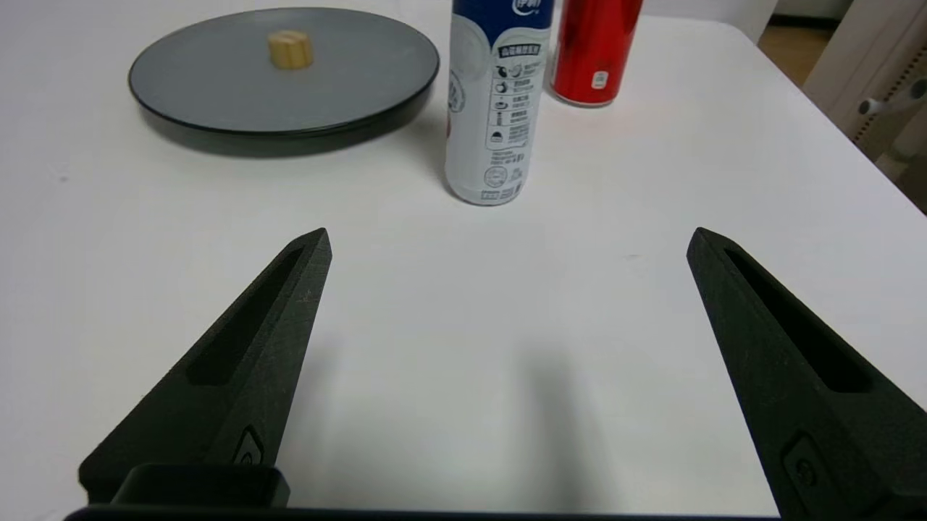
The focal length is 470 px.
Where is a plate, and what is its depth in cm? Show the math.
Location: (217, 93)
Edge pixels: (129, 72), (437, 72)
Apparent span = 437 − 129 = 308 px
True span ≈ 22.4 cm
Distance = focal length × true span ÷ apparent span = 470 × 22.4 ÷ 308 = 34.2 cm
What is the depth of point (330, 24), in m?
0.446
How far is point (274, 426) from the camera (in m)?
0.091
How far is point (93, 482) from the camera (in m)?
0.063
